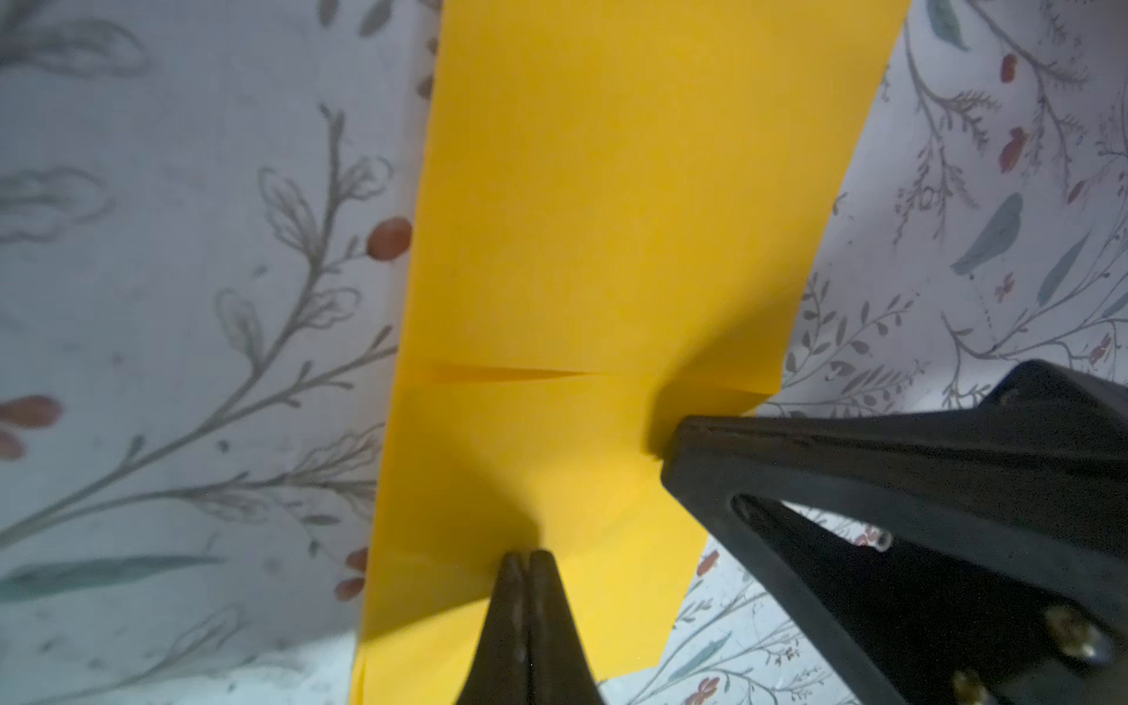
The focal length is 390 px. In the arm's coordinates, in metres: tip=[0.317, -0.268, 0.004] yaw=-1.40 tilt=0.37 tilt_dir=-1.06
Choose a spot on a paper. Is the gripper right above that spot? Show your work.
Paper: pixel (644, 136)
Where the gripper would land: (522, 565)
Gap right in the image ~ 0.025 m
Gap up in the image ~ 0.090 m
Image right, in the arm's axes = (cos(yaw), sin(yaw)) = (cos(-1.40), sin(-1.40)) = (0.170, -0.985)
Image up, in the arm's axes = (-sin(yaw), cos(yaw)) = (0.985, 0.170)
Move = gap right * image right + gap up * image up = 0.025 * (0.170, -0.985) + 0.090 * (0.985, 0.170) = (0.093, -0.009) m
Goal = tip + move = (0.317, -0.268) + (0.093, -0.009) = (0.410, -0.277) m
Length of the move = sqrt(0.093**2 + (-0.009)**2) = 0.093 m
Lined up (within 0.02 m)? 0.093 >= 0.02, so no
